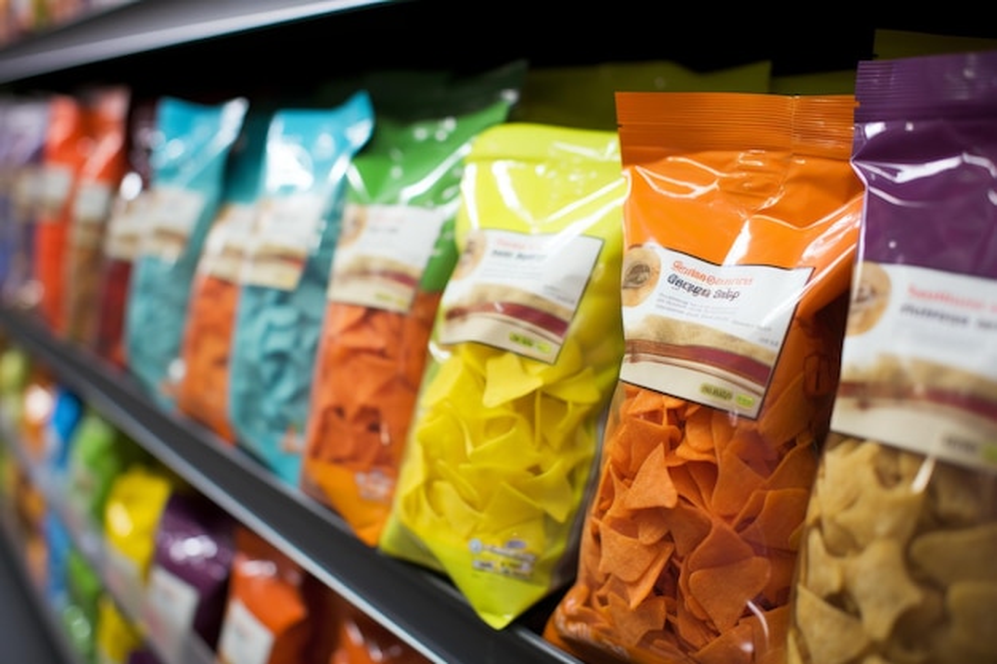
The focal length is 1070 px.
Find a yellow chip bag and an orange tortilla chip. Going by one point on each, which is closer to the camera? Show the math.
Yellow chip bag: at (518, 371), depth ~ 57.9 cm
Orange tortilla chip: at (730, 588), depth ~ 49.0 cm
Depths: 49.0 < 57.9
Closer to the camera: orange tortilla chip
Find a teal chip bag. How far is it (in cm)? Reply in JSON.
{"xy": [289, 276], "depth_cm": 76.3}
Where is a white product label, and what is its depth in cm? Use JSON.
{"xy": [704, 325], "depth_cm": 50.2}
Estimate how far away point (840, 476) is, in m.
0.44
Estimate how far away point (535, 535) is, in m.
0.58
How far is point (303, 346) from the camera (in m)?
0.75
